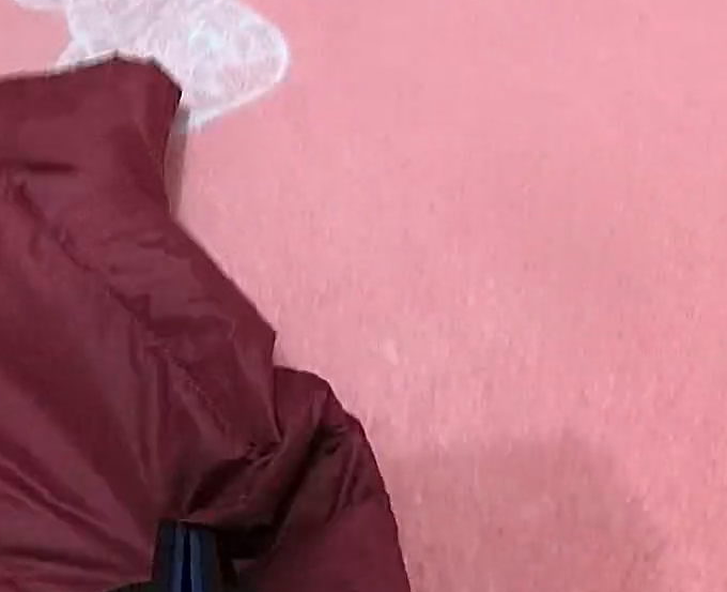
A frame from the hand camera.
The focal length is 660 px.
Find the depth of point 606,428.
The z-distance from the camera to point 606,428 is 4.7 inches.
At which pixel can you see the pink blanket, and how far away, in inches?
617,315, 5.3 inches
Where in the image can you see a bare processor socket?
I can't answer that: there isn't a bare processor socket in the photo.
